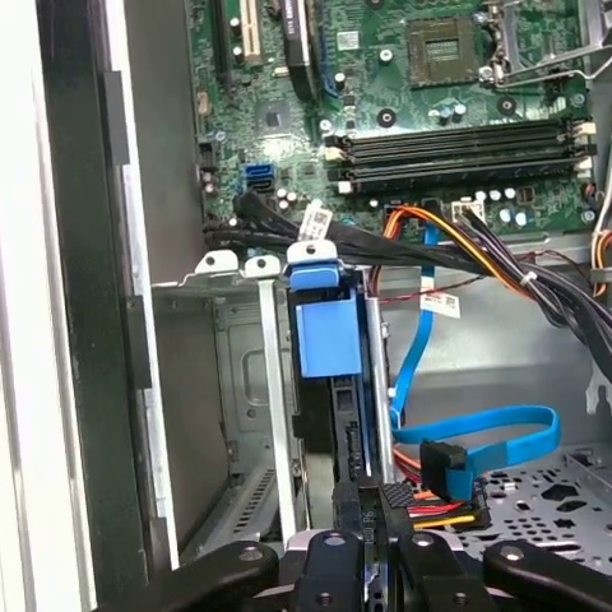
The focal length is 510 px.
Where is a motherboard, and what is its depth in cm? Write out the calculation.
Location: (367, 107)
Opposite edges: (196, 117), (589, 117)
Size in the image = 589 − 196 = 393 px
True size ≈ 24.5 cm
Distance from the camera = focal length × true size ÷ size in the image = 510 × 24.5 ÷ 393 = 31.8 cm
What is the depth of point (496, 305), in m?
0.337
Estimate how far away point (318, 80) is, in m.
0.296
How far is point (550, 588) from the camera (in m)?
0.099
